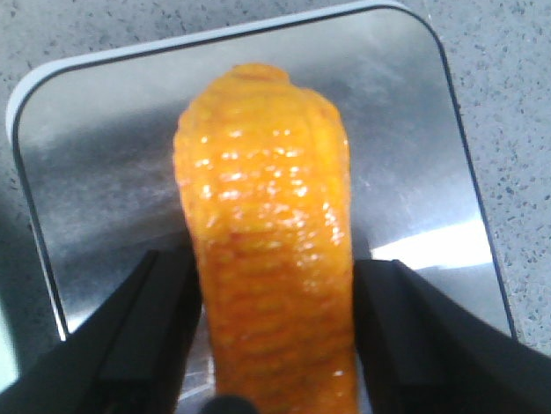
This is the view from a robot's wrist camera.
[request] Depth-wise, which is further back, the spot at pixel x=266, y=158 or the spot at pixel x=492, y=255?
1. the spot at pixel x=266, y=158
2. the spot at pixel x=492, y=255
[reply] 2
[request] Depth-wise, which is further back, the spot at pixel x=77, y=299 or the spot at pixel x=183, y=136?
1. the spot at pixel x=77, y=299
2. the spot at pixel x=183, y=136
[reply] 1
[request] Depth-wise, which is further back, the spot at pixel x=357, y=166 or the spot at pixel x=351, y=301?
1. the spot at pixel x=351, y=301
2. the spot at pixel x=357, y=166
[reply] 2
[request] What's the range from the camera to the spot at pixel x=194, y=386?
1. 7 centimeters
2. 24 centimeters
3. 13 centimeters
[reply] 3
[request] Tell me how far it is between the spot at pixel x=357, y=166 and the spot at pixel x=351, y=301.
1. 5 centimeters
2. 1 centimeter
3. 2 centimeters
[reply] 1
